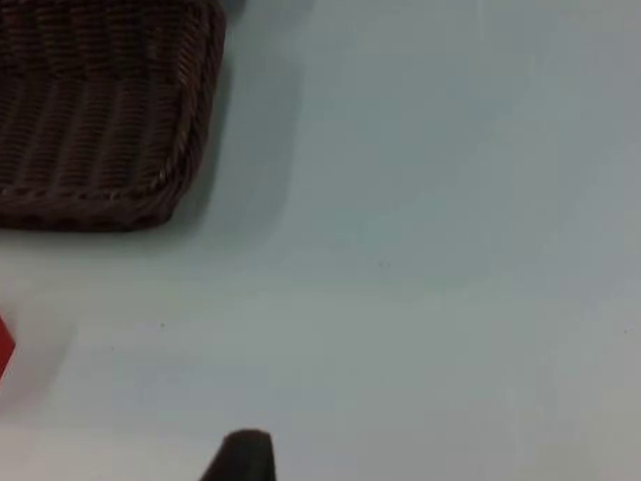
Taking depth into account, the point at (x=508, y=11) and the point at (x=68, y=74) are 32.4 cm apart.
The distance from the camera to the point at (x=569, y=121) is 56.5 cm.
Checking the point at (x=203, y=121) against the point at (x=508, y=11), the one with less depth is the point at (x=203, y=121).
From where the picture was taken, the point at (x=501, y=456) is about 41.1 cm away.
From the point at (x=333, y=68) to the point at (x=501, y=456) it is 31.0 cm.
Looking through the camera, the point at (x=68, y=74) is about 58.5 cm away.
Seen from the camera, the point at (x=155, y=111) lies at a depth of 56.0 cm.
